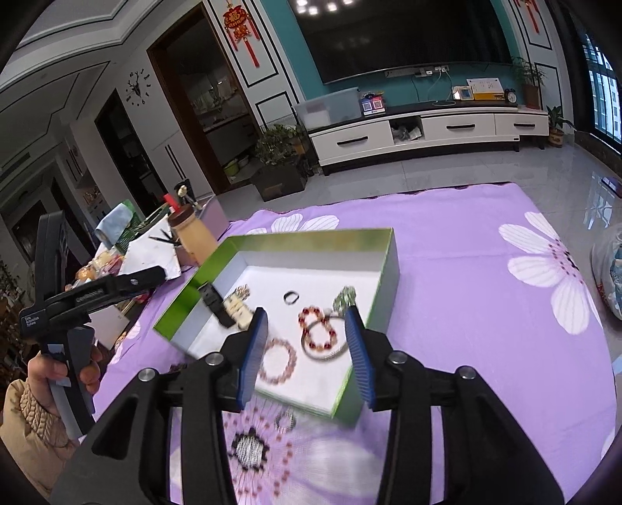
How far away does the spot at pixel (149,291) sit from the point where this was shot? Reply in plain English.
The depth of the spot at pixel (149,291) is 20.4 in.
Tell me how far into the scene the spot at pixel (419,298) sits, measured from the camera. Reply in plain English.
The range from the camera to the spot at pixel (419,298) is 10.2 in.
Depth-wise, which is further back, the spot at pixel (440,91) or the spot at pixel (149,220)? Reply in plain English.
In terms of distance to the camera, between the spot at pixel (440,91) and the spot at pixel (149,220) the larger belongs to the spot at pixel (440,91).
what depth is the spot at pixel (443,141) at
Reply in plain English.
The camera sees the spot at pixel (443,141) at a depth of 55.1 in.
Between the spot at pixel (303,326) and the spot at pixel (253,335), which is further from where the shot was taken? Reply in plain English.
Between the spot at pixel (253,335) and the spot at pixel (303,326), the one lying at greater depth is the spot at pixel (303,326).
